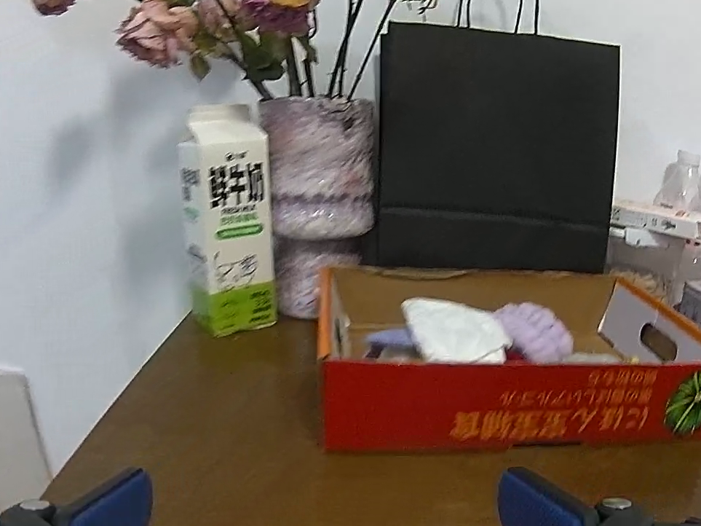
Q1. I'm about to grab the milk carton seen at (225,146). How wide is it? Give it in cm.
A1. 8.8 centimeters

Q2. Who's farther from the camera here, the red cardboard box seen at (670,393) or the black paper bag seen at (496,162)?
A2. the black paper bag

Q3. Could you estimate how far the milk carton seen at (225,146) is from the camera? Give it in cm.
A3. 49.3 centimeters

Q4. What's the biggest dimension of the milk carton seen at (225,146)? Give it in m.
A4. 0.235 meters

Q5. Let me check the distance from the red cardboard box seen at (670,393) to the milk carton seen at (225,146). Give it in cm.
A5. 44.2 centimeters

